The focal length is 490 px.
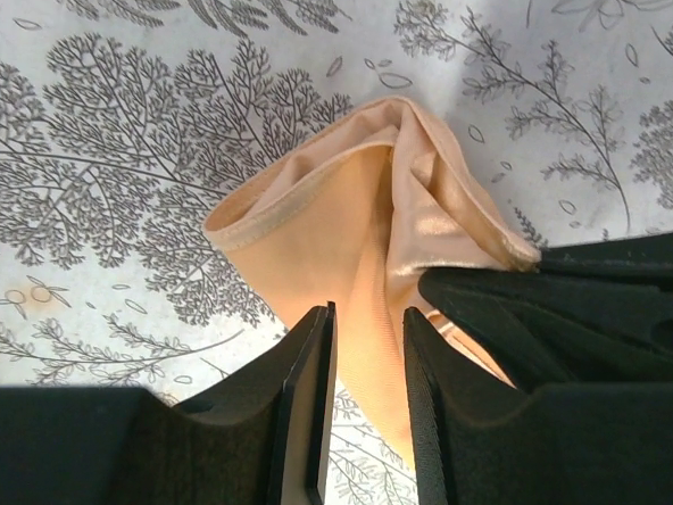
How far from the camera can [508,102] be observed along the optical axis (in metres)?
0.17

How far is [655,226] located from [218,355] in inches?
7.60

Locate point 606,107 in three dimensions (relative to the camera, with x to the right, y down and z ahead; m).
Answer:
(0.101, -0.054, 0.174)

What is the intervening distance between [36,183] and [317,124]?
97mm

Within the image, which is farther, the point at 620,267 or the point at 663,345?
the point at 620,267

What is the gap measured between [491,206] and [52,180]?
14.4 cm

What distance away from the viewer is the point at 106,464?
33 mm

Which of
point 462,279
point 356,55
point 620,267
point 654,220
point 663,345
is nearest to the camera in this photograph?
point 663,345

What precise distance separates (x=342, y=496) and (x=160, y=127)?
7.76 inches

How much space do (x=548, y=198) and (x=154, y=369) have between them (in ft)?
0.57

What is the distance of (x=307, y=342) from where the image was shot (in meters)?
0.11

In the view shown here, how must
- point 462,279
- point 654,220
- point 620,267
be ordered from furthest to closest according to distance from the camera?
1. point 654,220
2. point 462,279
3. point 620,267

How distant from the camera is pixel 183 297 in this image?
19.5 cm

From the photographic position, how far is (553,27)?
161mm

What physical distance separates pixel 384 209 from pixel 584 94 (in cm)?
8.9

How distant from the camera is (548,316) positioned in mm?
115

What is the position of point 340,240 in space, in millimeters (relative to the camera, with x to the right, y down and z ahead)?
(2, -4, 155)

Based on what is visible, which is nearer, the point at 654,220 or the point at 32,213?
the point at 32,213

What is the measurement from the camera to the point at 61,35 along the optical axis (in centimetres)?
15.3

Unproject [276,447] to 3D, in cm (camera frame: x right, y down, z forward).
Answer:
(-0.8, 2.8, 7.0)

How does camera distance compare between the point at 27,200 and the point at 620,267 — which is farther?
the point at 27,200

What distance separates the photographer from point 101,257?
0.607 feet

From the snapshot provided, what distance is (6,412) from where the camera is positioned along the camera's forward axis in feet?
0.12
